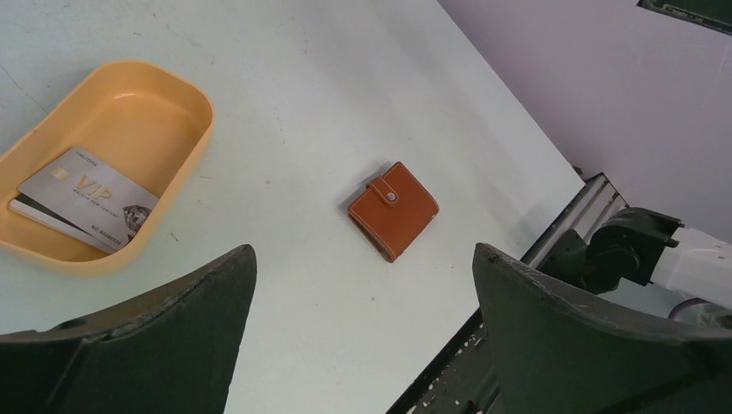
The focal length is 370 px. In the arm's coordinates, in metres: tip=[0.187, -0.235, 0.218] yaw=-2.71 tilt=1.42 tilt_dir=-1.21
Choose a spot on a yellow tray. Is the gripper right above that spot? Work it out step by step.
Yellow tray: pixel (133, 116)
Spot straight below the gripper: (255, 340)
Offset right in the image ≈ -0.145 m
Offset up in the image ≈ 0.190 m
Image right, in the arm's axes = (cos(yaw), sin(yaw)) = (cos(-2.71), sin(-2.71)) = (-0.908, -0.418)
Image up, in the arm's axes = (-sin(yaw), cos(yaw)) = (0.418, -0.908)
Move = offset right × image right + offset up × image up = -0.145 × (-0.908, -0.418) + 0.190 × (0.418, -0.908) = (0.211, -0.112) m
New position = tip + move = (0.187, -0.235) + (0.211, -0.112) = (0.398, -0.347) m
Distance to move = √(0.211² + (-0.112)²) = 0.239 m
Lined up (within 0.02 m)? 0.239 ≥ 0.02, so no
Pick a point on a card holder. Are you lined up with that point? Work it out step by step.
Card holder: pixel (394, 209)
Spot straight below the gripper: (255, 340)
Offset right in the image ≈ 0.130 m
Offset up in the image ≈ 0.150 m
Image right, in the arm's axes = (cos(yaw), sin(yaw)) = (cos(-2.71), sin(-2.71)) = (-0.908, -0.418)
Image up, in the arm's axes = (-sin(yaw), cos(yaw)) = (0.418, -0.908)
Move = offset right × image right + offset up × image up = 0.130 × (-0.908, -0.418) + 0.150 × (0.418, -0.908) = (-0.055, -0.191) m
New position = tip + move = (0.187, -0.235) + (-0.055, -0.191) = (0.132, -0.426) m
Distance to move = √((-0.055)² + (-0.191)²) = 0.199 m
Lined up (within 0.02 m)? 0.199 ≥ 0.02, so no
